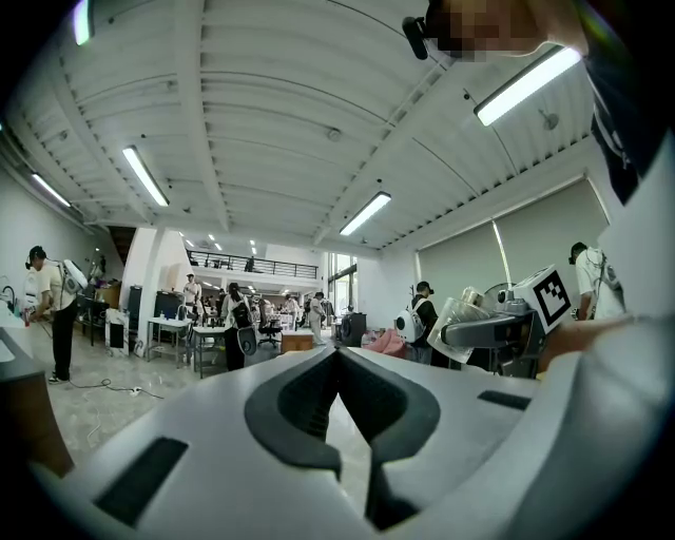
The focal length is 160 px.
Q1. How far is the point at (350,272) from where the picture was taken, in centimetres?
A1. About 513.6 centimetres.

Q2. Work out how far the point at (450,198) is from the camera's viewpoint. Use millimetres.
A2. About 2233 millimetres.

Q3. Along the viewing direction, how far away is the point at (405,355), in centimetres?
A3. About 241.2 centimetres.

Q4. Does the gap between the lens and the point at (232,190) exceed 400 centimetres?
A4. No.

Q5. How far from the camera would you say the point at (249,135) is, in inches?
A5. About 50.6 inches.

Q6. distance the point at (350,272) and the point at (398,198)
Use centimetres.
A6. About 308.1 centimetres.

